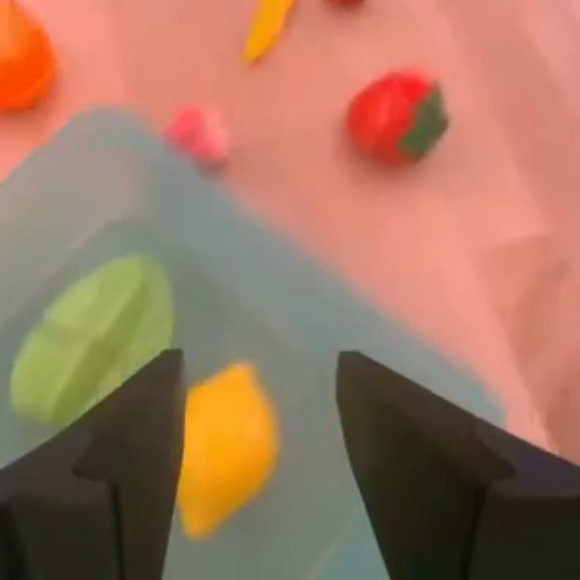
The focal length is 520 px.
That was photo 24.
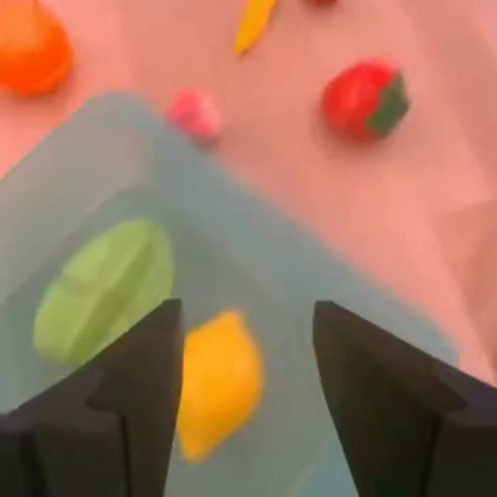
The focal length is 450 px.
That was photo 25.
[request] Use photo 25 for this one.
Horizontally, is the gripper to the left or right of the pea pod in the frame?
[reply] right
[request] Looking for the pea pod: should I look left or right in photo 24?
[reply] left
